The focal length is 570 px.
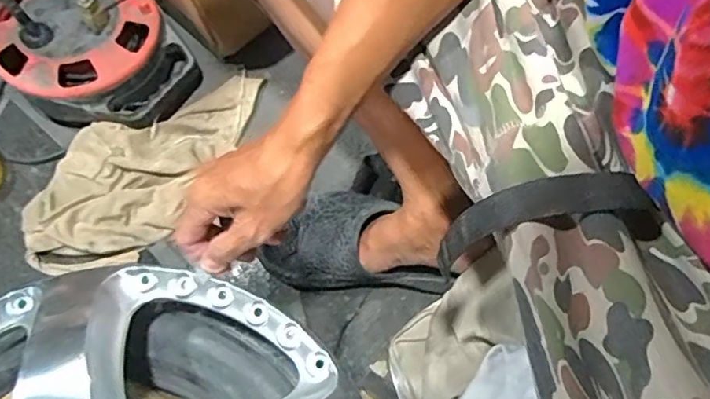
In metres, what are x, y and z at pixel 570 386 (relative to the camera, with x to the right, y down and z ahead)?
(0.102, 0.088, 0.259)

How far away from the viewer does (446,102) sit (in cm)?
40.4

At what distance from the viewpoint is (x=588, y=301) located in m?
0.280

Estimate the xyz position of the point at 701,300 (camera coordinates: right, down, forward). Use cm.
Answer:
(17.2, 5.0, 26.7)

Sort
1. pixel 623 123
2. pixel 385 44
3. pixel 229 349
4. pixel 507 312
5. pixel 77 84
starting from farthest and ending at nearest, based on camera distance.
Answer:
pixel 77 84, pixel 507 312, pixel 229 349, pixel 385 44, pixel 623 123

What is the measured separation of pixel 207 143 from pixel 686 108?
640mm

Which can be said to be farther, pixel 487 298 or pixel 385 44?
pixel 487 298

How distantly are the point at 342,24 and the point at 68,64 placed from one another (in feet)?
1.615

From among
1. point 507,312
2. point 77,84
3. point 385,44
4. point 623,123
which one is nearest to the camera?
point 623,123

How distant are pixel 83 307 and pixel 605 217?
0.434m

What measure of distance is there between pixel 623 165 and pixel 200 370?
38.4 centimetres

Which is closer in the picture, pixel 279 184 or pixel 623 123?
pixel 623 123

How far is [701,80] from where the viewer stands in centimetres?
20.0

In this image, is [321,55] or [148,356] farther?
[148,356]

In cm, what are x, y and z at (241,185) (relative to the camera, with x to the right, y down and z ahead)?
(-7.9, -1.0, 42.0)

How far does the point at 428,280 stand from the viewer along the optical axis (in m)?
0.650

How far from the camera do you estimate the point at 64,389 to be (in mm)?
498

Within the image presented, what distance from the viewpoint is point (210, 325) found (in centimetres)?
52.4

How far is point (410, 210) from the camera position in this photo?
0.583 meters

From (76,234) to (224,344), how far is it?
0.318 m

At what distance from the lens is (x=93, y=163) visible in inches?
29.14

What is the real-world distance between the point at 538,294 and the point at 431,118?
0.179 m

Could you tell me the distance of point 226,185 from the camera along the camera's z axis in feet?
1.402
